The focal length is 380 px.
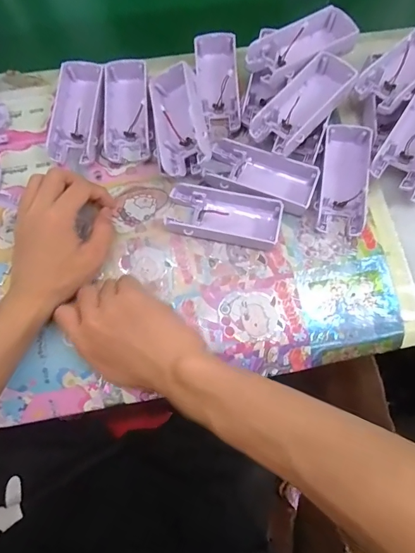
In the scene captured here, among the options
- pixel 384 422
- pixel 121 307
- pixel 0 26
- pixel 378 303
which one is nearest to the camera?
pixel 121 307

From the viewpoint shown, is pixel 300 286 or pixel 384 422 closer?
pixel 300 286

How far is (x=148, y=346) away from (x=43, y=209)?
0.507 ft

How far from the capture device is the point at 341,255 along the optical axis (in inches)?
14.81

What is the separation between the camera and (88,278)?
0.351 meters

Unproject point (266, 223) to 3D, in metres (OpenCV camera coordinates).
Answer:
(0.059, -0.052, 0.380)

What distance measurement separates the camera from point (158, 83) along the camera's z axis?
39.3 cm

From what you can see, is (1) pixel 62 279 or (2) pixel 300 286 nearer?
(1) pixel 62 279

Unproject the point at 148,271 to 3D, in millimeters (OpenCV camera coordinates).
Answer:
(-58, -5, 375)

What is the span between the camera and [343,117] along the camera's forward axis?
1.364 ft

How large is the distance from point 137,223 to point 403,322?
0.277 metres

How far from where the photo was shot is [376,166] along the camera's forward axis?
370 millimetres

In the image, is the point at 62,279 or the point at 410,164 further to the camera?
the point at 410,164

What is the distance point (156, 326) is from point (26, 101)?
0.304 metres

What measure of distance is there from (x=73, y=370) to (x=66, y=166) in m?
0.212

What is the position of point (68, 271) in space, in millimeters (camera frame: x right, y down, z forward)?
(-122, -5, 335)

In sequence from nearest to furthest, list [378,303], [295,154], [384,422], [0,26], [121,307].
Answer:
[121,307], [378,303], [295,154], [384,422], [0,26]

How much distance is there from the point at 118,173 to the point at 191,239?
0.355 feet

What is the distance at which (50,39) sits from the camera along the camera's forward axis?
2.203ft

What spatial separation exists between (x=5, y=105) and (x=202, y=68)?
0.703 ft

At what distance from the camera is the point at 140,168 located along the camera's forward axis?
1.336 ft

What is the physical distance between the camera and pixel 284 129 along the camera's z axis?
0.376 metres

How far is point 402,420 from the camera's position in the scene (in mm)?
942
